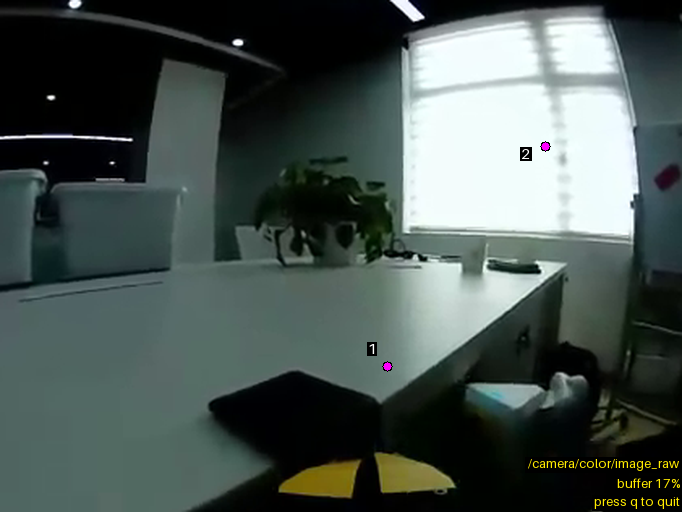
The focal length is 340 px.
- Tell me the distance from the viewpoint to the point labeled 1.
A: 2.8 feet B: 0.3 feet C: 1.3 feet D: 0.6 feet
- D
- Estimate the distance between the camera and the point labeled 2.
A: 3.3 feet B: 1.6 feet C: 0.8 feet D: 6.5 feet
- D
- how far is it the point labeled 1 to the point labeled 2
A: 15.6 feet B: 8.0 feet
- B
